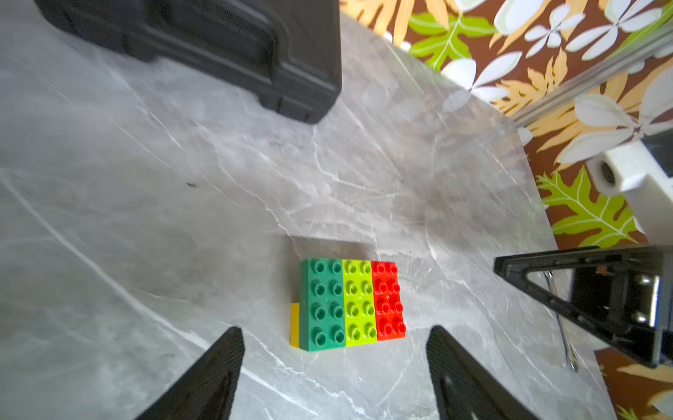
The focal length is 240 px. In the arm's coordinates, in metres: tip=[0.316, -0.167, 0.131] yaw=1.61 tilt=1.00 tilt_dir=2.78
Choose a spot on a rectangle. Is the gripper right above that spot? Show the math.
Rectangle: at (351, 303)
Where the gripper would land: (257, 330)
Error right in the image ~ 0.065 m
Error up in the image ~ 0.018 m
Image right, in the arm's axes = (cos(yaw), sin(yaw)) = (cos(1.61), sin(1.61)) = (-0.039, 0.999)
Image up, in the arm's axes = (-sin(yaw), cos(yaw)) = (-0.999, -0.039)
Move = error right * image right + error up * image up = 0.065 * (-0.039, 0.999) + 0.018 * (-0.999, -0.039) = (-0.021, 0.064) m
Target = tip + move = (0.316, -0.167) + (-0.021, 0.064) = (0.295, -0.103) m
Length of the move = sqrt((-0.021)**2 + 0.064**2) = 0.067 m
Lined up (within 0.02 m)? 0.067 >= 0.02, so no
